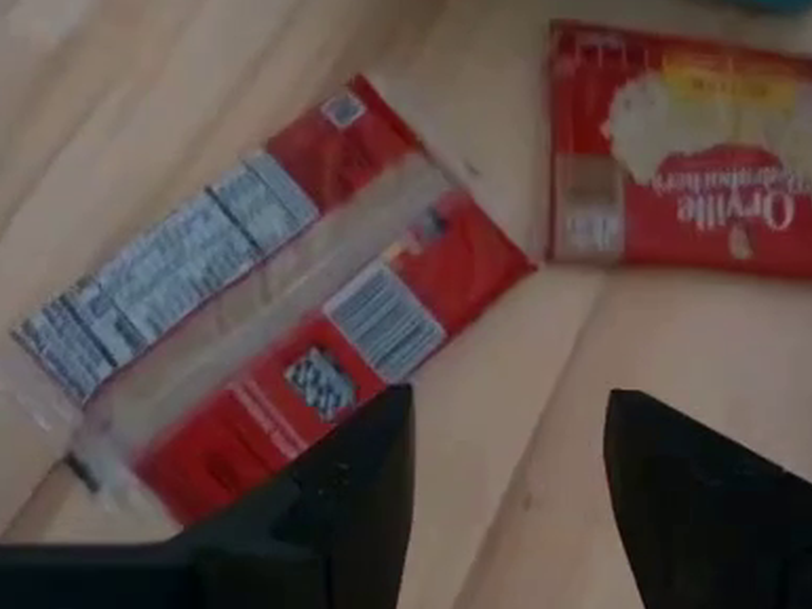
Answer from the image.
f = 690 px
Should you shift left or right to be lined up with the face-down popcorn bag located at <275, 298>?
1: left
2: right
1
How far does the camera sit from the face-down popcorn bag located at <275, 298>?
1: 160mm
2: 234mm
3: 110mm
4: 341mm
2
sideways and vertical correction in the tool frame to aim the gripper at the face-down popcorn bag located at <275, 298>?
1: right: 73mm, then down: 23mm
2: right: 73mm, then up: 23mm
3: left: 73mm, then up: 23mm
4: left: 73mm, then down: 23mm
4
